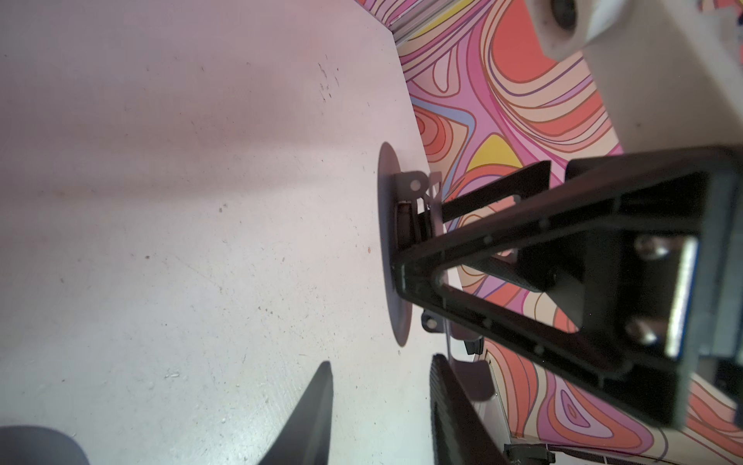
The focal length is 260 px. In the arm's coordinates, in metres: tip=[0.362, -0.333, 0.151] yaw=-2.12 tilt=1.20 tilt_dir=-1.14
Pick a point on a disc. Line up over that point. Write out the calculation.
Disc: at (398, 307)
Going straight down, the gripper lands at: (201, 365)
Error right in the picture ≈ 0.002 m
Error up in the picture ≈ 0.022 m
Picture right, in the arm's axes = (cos(yaw), sin(yaw)) = (cos(-2.12), sin(-2.12)) = (-0.522, -0.853)
Picture up, in the arm's axes = (-sin(yaw), cos(yaw)) = (0.853, -0.522)
Move = error right · picture right + error up · picture up = 0.002 · (-0.522, -0.853) + 0.022 · (0.853, -0.522) = (0.018, -0.013) m
Goal = tip + move = (0.362, -0.333) + (0.018, -0.013) = (0.380, -0.346) m
Length of the move = √(0.018² + (-0.013)²) = 0.022 m
Lined up to begin with (within 0.02 m)? 0.022 ≥ 0.02, so no
